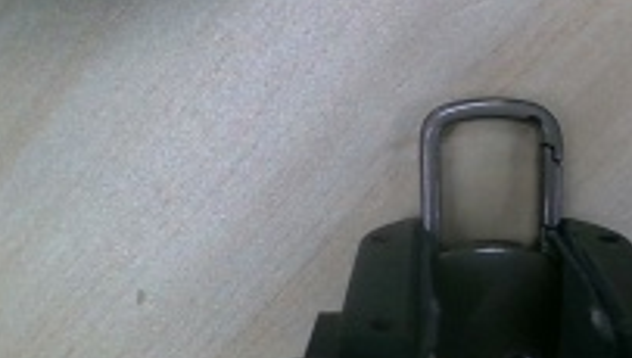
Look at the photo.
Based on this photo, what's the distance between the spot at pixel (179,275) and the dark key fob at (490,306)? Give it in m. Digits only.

0.053

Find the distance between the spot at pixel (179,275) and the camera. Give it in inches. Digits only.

4.4

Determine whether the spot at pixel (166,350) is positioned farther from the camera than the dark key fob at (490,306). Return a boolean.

true

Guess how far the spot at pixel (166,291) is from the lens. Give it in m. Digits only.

0.113

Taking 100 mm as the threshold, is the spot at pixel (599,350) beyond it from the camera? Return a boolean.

false

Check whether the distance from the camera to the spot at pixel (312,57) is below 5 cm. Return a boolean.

false

